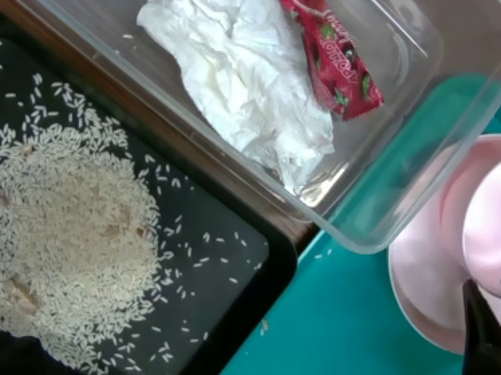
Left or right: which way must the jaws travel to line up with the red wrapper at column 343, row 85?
right
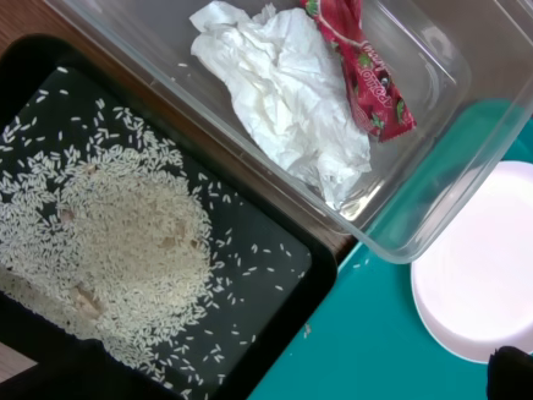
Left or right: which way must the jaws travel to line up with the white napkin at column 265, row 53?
left
